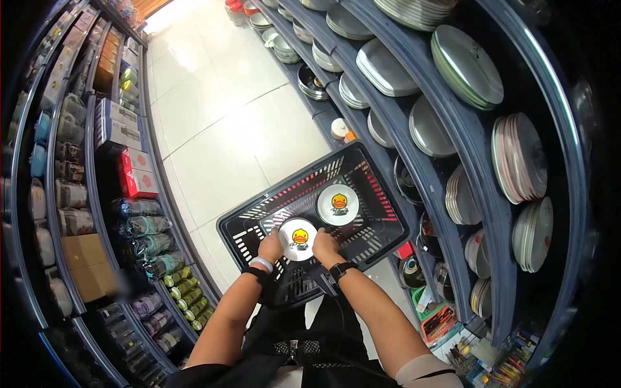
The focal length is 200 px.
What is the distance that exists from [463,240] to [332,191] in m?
0.516

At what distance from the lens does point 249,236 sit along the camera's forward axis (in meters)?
0.621

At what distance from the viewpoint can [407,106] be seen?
1.748 ft

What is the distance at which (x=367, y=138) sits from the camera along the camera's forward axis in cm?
79.4

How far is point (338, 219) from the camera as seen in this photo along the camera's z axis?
0.611m

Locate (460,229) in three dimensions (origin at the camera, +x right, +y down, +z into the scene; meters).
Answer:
(0.538, 0.163, 0.497)

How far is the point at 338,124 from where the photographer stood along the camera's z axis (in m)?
1.011

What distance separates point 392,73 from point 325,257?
0.593 meters

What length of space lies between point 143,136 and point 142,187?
18.55 inches

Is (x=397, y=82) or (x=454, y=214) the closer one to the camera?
(x=454, y=214)

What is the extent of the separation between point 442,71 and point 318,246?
0.516m

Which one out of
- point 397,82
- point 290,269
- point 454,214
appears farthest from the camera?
point 290,269

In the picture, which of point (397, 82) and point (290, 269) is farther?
point (290, 269)

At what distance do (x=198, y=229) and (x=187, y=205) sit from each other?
0.616 feet

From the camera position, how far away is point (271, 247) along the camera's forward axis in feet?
1.631

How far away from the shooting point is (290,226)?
24.90 inches

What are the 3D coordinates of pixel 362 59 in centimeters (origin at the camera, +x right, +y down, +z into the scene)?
(18.5, -36.7, 49.7)

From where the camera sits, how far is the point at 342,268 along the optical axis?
1.406ft

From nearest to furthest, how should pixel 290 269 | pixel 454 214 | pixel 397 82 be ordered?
pixel 454 214 → pixel 397 82 → pixel 290 269

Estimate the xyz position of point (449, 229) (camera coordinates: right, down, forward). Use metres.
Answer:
(0.487, 0.158, 0.506)

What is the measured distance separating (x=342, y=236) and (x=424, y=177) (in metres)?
0.385

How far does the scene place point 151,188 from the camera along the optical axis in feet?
3.332
